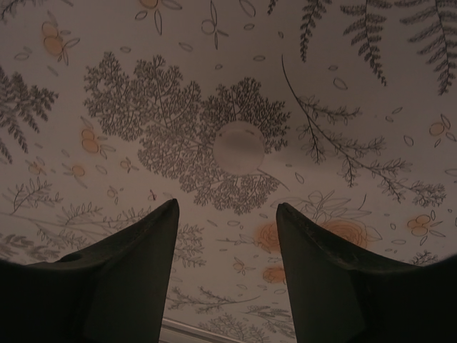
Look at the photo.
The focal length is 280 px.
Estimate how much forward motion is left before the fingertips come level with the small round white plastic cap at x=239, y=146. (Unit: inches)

About 1.5 in.

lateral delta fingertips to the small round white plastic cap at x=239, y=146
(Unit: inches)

Maybe 0.3 in right.

